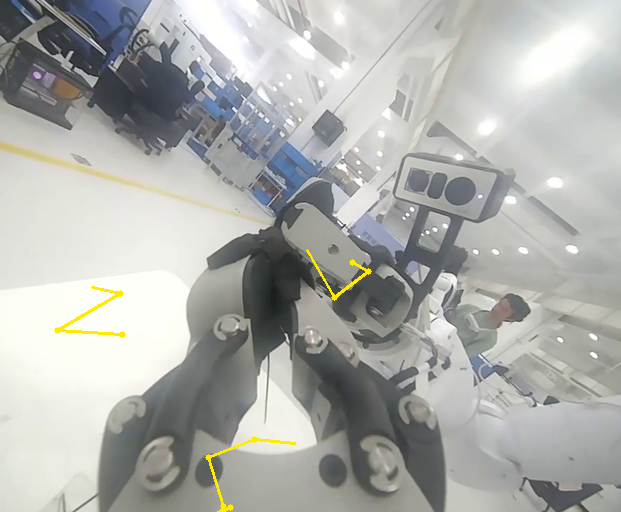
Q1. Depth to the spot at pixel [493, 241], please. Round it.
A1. 11.0 metres.

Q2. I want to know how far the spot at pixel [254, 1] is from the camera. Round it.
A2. Its depth is about 8.2 metres.

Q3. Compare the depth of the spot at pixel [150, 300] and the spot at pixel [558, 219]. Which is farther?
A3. I'd go with the spot at pixel [558, 219].

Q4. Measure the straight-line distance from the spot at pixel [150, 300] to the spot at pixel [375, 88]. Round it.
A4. Around 8.6 metres, point to point.

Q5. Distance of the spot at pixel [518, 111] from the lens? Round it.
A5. 8.4 metres.

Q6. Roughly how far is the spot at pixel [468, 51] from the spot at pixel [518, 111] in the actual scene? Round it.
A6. Roughly 2.0 metres.

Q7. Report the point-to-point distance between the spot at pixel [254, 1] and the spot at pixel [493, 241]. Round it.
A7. It's about 10.8 metres.

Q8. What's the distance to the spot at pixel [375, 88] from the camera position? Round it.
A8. I'd estimate 7.8 metres.

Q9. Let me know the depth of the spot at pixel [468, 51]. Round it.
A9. Depth: 8.3 metres.

